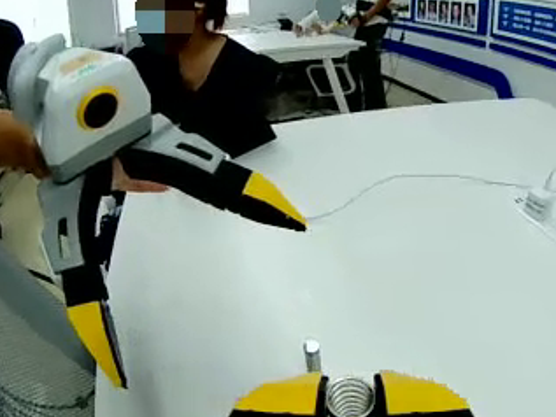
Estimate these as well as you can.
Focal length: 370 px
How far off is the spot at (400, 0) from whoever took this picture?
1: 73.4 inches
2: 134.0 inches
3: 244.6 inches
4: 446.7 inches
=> 2: 134.0 inches
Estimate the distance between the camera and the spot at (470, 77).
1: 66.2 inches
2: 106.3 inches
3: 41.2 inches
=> 2: 106.3 inches
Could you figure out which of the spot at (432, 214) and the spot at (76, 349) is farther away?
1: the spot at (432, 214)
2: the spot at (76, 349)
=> 1: the spot at (432, 214)
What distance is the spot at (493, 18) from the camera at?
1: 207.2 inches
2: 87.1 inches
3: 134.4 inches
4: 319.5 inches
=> 2: 87.1 inches
